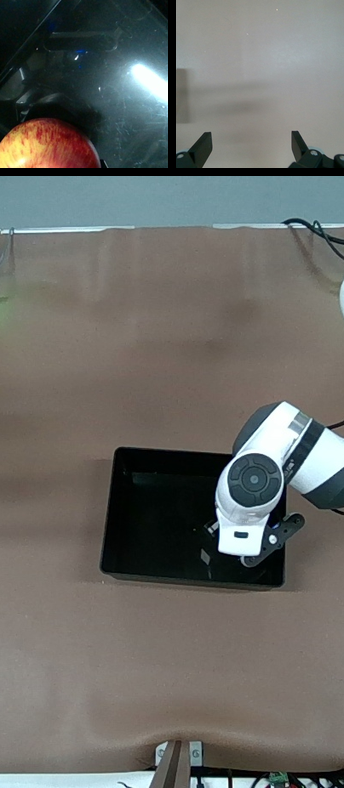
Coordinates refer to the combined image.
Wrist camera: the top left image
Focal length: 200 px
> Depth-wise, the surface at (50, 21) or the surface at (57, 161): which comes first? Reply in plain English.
Measured from the camera, the closer of the surface at (50, 21) and the surface at (57, 161) is the surface at (57, 161).
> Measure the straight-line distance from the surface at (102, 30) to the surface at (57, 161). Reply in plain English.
The surface at (57, 161) lies at a distance from the surface at (102, 30) of about 9.8cm.
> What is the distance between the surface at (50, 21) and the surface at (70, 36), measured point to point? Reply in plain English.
The surface at (70, 36) lies at a distance from the surface at (50, 21) of about 1.9cm.
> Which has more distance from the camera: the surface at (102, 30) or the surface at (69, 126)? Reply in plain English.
For the surface at (69, 126) versus the surface at (102, 30), the deeper object is the surface at (102, 30).
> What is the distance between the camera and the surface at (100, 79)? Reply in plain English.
The depth of the surface at (100, 79) is 16.2cm.
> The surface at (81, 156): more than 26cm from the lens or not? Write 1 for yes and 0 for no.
0
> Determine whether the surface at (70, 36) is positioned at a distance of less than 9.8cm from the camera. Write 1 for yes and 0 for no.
0
